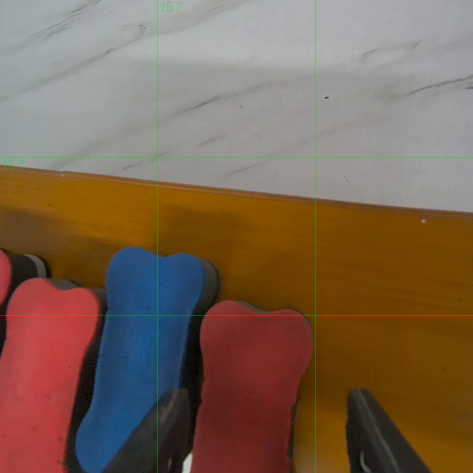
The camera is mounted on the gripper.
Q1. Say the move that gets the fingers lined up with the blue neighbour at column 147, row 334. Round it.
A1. 4 centimetres left, then 1 centimetre up

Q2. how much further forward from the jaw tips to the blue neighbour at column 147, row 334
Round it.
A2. 2 centimetres

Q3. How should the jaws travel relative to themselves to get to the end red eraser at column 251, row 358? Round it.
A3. 1 centimetre left, then 1 centimetre up, then 1 centimetre forward

